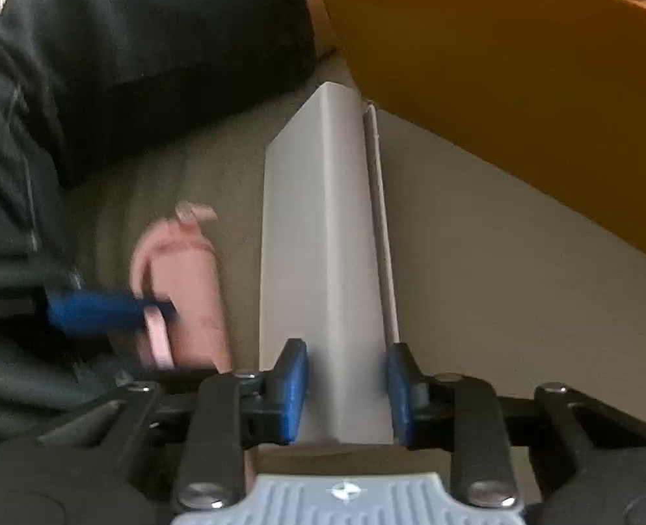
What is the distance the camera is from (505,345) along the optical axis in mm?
191

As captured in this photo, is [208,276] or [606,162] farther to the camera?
[208,276]

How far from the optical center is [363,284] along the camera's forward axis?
15.8 cm

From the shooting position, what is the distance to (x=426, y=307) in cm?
20.9

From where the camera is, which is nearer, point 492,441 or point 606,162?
point 492,441

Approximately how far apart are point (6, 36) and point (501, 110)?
0.249 metres

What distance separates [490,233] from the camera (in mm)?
215

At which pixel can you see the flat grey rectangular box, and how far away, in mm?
(322, 256), 160 mm

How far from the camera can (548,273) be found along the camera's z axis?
198 millimetres

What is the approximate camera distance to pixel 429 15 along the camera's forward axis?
0.178 metres

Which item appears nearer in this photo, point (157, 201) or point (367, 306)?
point (367, 306)

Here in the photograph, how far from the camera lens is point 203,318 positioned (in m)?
0.215

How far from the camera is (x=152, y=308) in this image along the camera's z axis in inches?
7.80

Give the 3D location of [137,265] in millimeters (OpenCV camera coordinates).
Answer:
(-90, 2, 227)

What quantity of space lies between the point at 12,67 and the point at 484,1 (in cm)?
22.1

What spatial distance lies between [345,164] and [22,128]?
6.58 inches

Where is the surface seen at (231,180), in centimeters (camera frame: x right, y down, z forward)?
(-5.2, -4.7, 27.5)

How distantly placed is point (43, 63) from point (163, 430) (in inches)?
8.44
